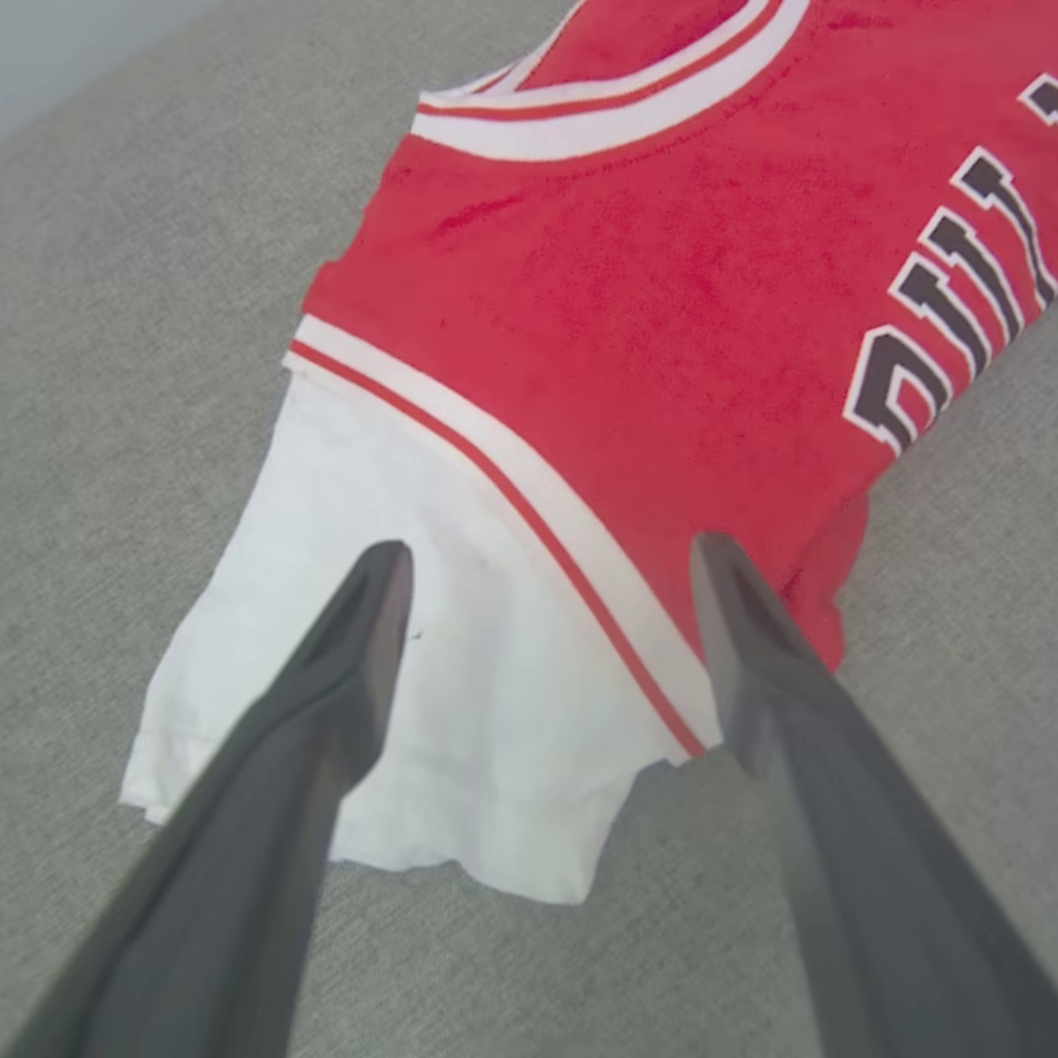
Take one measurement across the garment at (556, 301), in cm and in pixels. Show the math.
Real size: about 16.9 cm
Edge pixels: (382, 179), (864, 518)
Size in the image = sqrt((864 - 382)^2 + (518 - 179)^2) = 589 px
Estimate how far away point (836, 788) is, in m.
0.067
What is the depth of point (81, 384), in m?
0.224
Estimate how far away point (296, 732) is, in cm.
7.3
